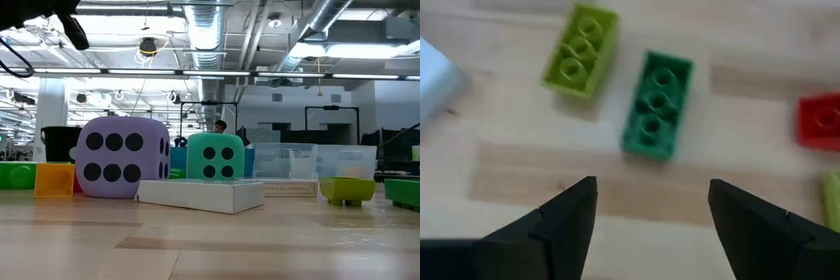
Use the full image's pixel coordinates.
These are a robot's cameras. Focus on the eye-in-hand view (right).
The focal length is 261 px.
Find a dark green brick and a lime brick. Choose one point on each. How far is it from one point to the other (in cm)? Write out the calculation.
Dark green brick: pixel (658, 103), depth ~ 16.0 cm
Lime brick: pixel (580, 52), depth ~ 16.9 cm
Gap in the image plane ~ 6.0 cm
Depth gap = 16.9 - 16.0 = 0.9 cm
Total distance = sqrt(gap in the image plane**2 + depth gap**2) = sqrt(6.0**2 + 0.9**2) = 6.1 cm
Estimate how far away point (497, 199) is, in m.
0.162
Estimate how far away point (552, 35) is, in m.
0.193
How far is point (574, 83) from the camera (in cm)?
15.9
